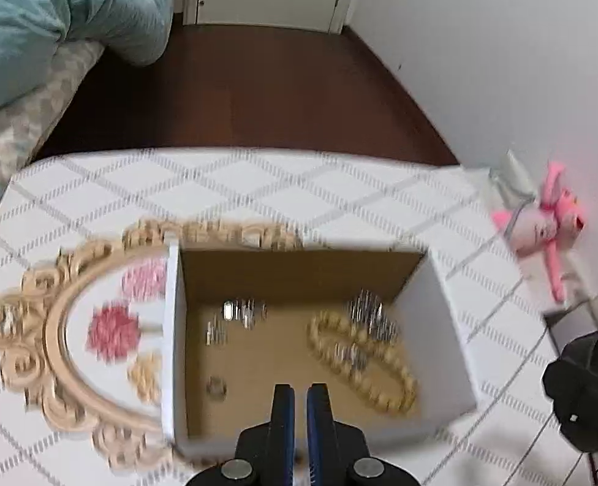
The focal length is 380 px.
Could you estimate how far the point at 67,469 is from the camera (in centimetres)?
17.5

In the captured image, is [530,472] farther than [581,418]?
Yes

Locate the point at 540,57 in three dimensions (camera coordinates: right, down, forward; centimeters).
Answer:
(62.2, -51.3, 75.4)

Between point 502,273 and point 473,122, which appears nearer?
point 502,273

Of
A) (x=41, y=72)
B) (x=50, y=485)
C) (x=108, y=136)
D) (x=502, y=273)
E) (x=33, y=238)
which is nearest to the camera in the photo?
(x=50, y=485)

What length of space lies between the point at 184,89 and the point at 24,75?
1005 mm

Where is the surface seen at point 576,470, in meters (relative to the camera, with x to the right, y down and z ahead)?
(0.259, 0.197, 0.227)

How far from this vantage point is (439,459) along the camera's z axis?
0.741 ft

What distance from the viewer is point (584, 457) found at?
0.236m

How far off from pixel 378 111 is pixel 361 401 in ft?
4.610

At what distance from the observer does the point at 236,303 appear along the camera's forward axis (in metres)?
0.273

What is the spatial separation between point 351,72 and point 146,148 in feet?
3.541

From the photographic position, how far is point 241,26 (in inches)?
74.40

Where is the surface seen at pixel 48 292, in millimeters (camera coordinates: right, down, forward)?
(-202, 32, 253)

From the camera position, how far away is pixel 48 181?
32.7 centimetres

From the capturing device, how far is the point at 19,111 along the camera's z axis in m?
0.390

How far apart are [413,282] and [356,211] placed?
119 mm

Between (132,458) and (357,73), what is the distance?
1811mm

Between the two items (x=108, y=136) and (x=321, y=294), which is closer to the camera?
(x=321, y=294)

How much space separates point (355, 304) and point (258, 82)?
135.2 centimetres

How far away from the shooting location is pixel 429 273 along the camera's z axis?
0.254 metres

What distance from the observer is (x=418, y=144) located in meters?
1.357

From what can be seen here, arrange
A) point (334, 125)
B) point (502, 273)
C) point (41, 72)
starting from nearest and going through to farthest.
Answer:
1. point (502, 273)
2. point (41, 72)
3. point (334, 125)
